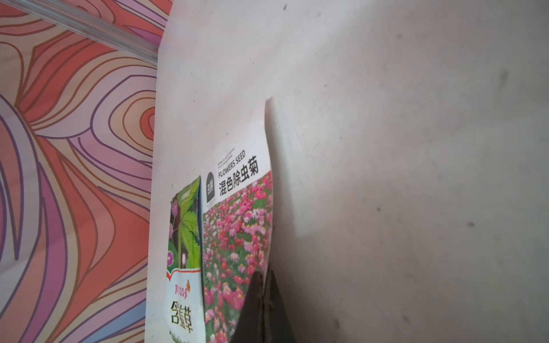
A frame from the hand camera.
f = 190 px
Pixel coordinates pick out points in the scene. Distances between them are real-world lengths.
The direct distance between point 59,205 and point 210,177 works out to 36.8 cm.
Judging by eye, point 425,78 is 6.1 cm from the camera.
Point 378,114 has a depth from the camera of 7.0 cm.
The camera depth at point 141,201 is 42.3 cm.
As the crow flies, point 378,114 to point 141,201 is 47.8 cm.
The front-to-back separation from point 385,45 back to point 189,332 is 10.0 cm.
